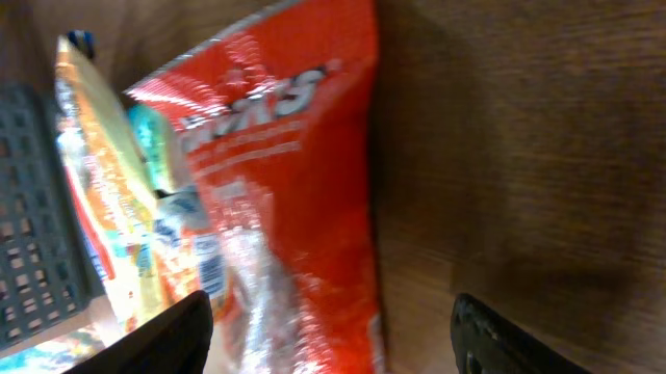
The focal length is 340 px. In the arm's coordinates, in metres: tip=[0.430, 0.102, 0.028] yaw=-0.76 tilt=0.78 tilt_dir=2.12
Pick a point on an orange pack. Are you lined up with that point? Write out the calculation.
Orange pack: pixel (260, 97)
Spot straight below the gripper: (356, 292)
Error right in the picture ≈ -0.040 m
Error up in the picture ≈ 0.058 m
Picture right, in the arm's axes = (cos(yaw), sin(yaw)) = (cos(-0.76), sin(-0.76)) = (0.725, -0.689)
Picture up, in the arm's axes = (-sin(yaw), cos(yaw)) = (0.689, 0.725)
Move = error right * picture right + error up * picture up = -0.040 * (0.725, -0.689) + 0.058 * (0.689, 0.725) = (0.011, 0.070) m
Goal = tip + move = (0.430, 0.102) + (0.011, 0.070) = (0.441, 0.172) m
Distance to move = sqrt(0.011^2 + 0.070^2) = 0.071 m
Lined up (within 0.02 m)? 0.071 >= 0.02, so no
